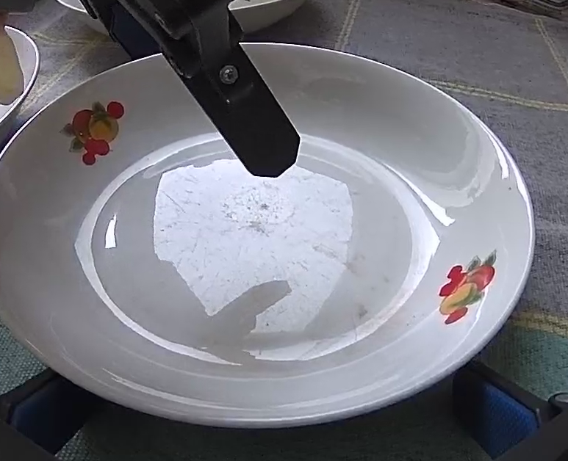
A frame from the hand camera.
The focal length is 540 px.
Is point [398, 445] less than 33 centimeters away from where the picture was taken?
Yes.
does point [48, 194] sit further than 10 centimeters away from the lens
Yes.
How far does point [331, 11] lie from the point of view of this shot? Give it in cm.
35.4
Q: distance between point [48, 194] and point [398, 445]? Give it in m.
0.136
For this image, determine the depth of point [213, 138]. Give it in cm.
22.0
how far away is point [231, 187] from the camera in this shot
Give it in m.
0.202
